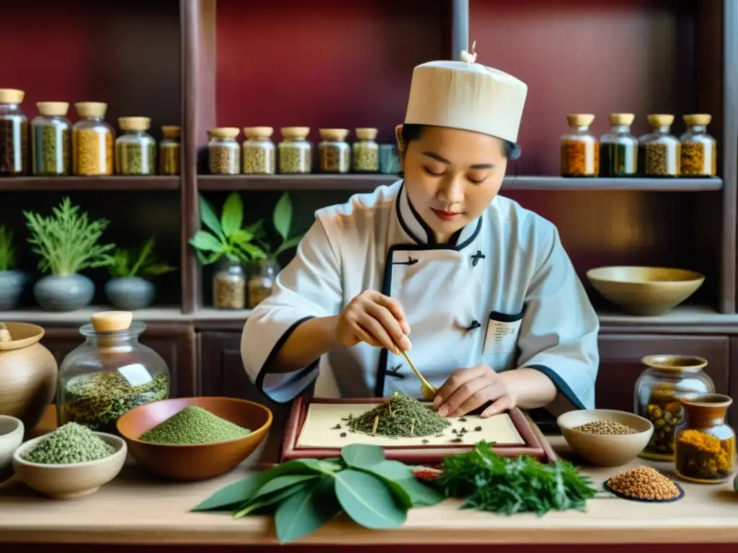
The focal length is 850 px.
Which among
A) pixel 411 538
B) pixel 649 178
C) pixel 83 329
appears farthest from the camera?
pixel 649 178

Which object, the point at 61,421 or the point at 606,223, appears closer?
the point at 61,421

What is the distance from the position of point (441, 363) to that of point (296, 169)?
1220mm

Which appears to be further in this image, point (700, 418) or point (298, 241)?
point (298, 241)

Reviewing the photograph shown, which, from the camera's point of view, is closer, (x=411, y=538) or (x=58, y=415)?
(x=411, y=538)

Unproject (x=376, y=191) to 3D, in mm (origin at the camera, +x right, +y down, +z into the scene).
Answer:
(21, -235, 2344)

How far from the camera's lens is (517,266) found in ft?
7.16

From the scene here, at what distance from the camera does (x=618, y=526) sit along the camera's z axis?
49.1 inches

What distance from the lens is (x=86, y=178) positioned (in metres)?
3.05

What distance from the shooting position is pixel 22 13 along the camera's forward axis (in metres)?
3.30

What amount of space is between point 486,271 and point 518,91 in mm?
484

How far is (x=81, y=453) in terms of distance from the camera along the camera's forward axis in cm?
136

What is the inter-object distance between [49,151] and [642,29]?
2.28 m

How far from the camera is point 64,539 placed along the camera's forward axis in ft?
4.16

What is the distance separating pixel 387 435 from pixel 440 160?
607 mm

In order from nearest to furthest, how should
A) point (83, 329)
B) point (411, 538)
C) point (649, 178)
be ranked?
1. point (411, 538)
2. point (83, 329)
3. point (649, 178)

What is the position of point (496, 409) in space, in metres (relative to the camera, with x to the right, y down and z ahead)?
(0.25, 0.26, 1.68)

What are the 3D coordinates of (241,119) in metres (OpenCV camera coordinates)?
(-0.50, -0.62, 3.34)

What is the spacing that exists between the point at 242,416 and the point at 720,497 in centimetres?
86

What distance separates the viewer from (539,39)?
3316 mm

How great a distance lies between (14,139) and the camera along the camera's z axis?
3.05 meters

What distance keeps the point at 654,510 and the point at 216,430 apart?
73cm

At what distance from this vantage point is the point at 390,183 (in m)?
3.07
